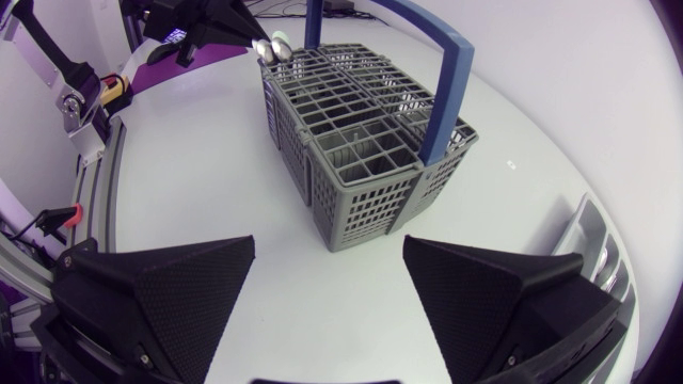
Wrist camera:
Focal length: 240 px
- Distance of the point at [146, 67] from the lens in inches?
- Approximately 21.0 inches
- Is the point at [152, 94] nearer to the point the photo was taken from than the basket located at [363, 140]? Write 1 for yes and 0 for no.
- 0
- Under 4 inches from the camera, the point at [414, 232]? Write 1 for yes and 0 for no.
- 0
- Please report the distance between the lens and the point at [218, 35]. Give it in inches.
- Approximately 8.5 inches
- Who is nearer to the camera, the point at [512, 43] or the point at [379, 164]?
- The point at [379, 164]
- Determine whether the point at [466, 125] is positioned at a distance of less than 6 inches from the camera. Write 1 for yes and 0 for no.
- 0
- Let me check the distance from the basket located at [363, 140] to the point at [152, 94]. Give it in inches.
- Approximately 21.4 inches
